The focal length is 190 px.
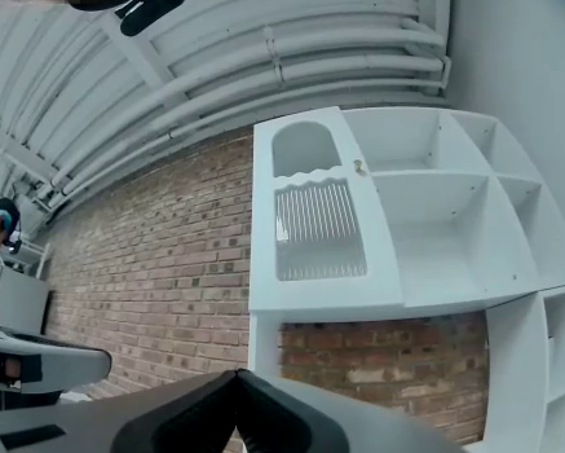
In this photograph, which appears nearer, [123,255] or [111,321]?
[111,321]

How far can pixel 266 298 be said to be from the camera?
37.5 cm

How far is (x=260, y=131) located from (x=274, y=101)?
71.0 centimetres

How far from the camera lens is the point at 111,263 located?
3.144ft

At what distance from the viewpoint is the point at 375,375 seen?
1.653ft

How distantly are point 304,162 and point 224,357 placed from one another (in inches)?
33.16

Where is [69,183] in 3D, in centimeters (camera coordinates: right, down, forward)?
(-211.0, -60.7, 132.4)

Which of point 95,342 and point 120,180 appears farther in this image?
point 120,180

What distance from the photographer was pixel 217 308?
2.296 feet

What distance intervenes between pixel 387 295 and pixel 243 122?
140.8 centimetres

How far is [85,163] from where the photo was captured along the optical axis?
1314 millimetres

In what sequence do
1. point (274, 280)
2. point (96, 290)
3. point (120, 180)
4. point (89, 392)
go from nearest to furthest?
1. point (274, 280)
2. point (89, 392)
3. point (96, 290)
4. point (120, 180)

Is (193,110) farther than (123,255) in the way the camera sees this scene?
Yes

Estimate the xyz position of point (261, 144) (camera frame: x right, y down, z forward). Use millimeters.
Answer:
(-60, -269, 640)

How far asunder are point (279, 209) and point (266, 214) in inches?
1.50

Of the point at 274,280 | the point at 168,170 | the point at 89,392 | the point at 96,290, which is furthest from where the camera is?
the point at 168,170

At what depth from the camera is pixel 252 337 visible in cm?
34.7

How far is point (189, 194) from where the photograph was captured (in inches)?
42.91

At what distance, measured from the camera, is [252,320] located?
365mm

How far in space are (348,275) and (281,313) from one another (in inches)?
6.47

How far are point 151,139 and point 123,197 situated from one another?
52.9cm

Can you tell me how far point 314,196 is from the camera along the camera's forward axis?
1.685ft

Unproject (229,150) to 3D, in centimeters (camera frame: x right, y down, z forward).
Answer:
(-32.0, -49.4, 122.7)
